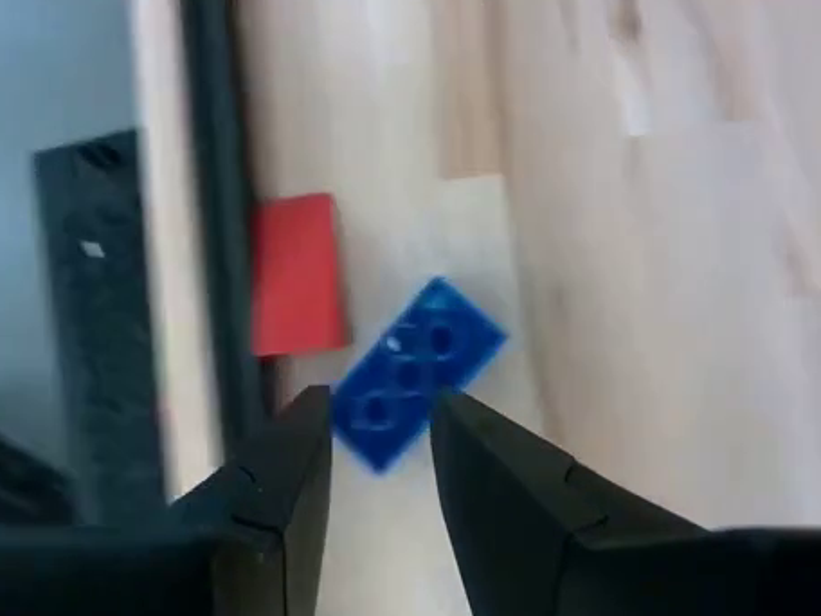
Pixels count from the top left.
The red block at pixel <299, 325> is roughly 0.030 m across.
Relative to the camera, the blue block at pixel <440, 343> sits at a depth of 0.196 m.
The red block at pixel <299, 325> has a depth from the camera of 0.203 m.
